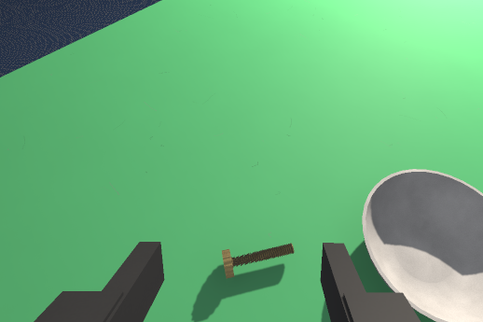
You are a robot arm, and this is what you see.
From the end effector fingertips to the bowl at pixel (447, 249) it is 10.0 in.
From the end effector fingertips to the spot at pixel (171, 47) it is 16.6 in.
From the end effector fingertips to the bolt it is 5.8 in.
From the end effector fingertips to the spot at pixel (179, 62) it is 15.2 in.
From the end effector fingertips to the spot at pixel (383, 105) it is 13.9 in.
